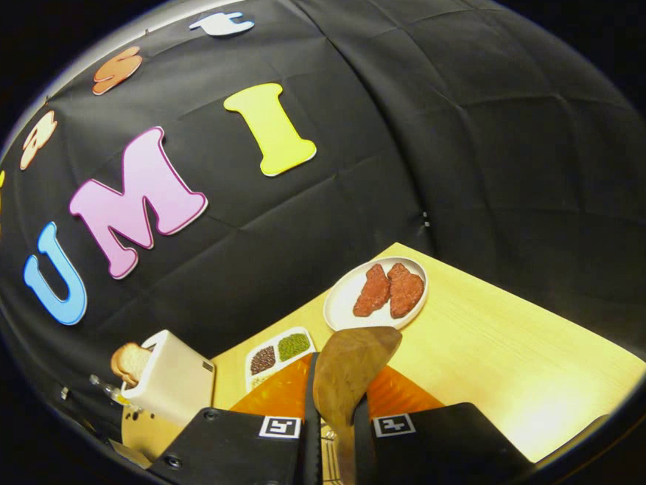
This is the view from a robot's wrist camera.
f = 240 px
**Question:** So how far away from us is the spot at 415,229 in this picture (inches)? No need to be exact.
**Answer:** 32 in

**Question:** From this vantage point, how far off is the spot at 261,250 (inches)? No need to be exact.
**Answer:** 24 in

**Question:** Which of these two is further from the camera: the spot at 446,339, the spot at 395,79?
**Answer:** The spot at 395,79

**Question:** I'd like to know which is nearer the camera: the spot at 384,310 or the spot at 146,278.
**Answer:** The spot at 384,310

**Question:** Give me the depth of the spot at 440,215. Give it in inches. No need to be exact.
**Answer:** 29 in

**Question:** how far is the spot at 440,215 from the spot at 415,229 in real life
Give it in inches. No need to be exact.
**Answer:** 4 in

